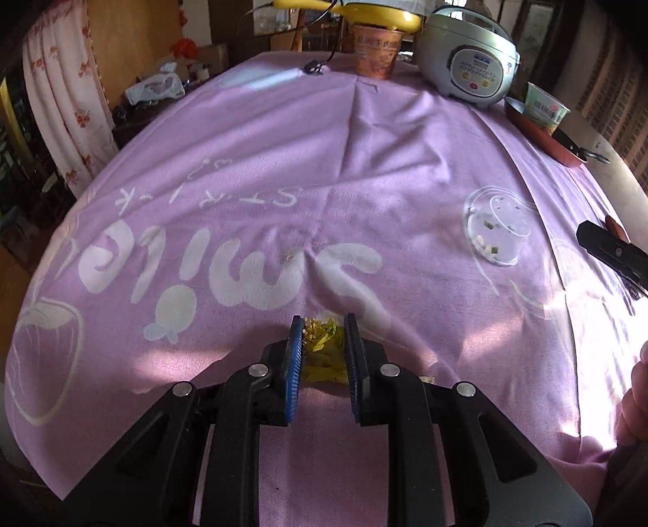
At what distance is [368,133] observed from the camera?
242 mm

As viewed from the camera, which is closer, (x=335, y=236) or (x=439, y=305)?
(x=439, y=305)

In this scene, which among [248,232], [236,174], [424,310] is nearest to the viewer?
[424,310]

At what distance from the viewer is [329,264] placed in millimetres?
152

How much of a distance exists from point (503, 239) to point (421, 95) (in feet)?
1.128

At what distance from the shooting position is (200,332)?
0.124m

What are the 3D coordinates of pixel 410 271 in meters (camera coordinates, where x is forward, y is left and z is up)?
(0.152, -0.054, -0.008)

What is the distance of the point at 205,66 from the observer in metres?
1.382

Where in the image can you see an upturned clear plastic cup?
(497, 231)

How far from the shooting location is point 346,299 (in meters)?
0.139

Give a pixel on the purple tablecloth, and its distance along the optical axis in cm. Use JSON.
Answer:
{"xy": [365, 162], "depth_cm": 21.1}

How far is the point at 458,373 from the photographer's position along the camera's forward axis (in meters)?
0.116

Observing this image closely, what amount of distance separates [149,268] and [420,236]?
0.194 m

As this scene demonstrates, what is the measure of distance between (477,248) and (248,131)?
0.248 meters

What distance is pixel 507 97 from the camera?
382 millimetres

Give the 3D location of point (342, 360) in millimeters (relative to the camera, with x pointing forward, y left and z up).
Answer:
(113, -8, -48)

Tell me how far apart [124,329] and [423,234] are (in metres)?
0.217

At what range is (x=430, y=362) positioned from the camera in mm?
120

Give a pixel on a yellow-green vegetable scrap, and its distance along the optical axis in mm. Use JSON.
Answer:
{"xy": [322, 349], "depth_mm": 115}

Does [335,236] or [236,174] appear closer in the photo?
[335,236]
